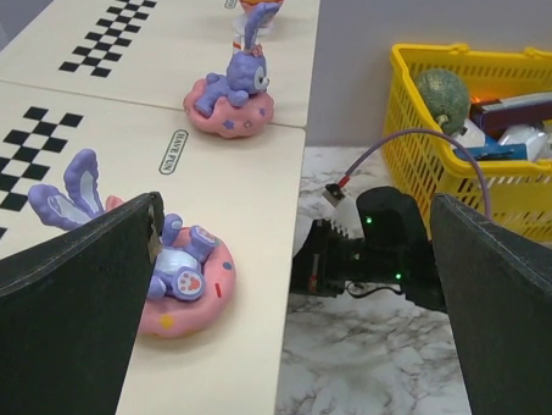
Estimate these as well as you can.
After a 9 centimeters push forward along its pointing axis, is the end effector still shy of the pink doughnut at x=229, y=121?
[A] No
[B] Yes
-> B
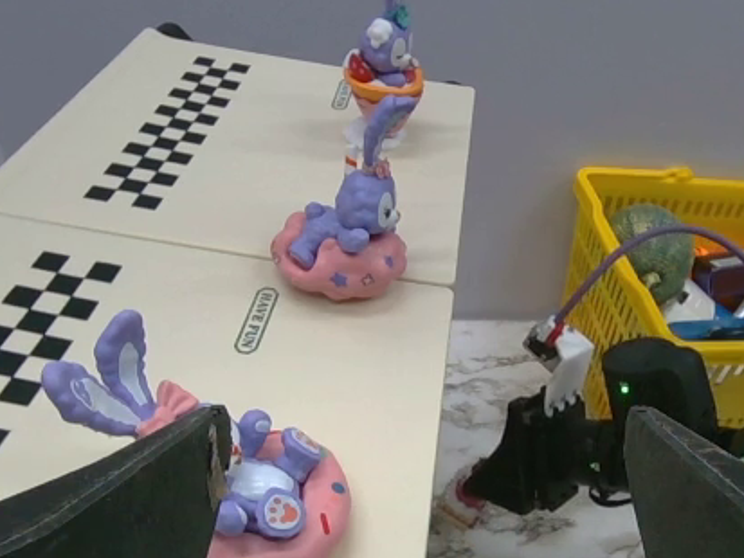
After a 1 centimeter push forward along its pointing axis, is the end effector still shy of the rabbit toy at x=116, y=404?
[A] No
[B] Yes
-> B
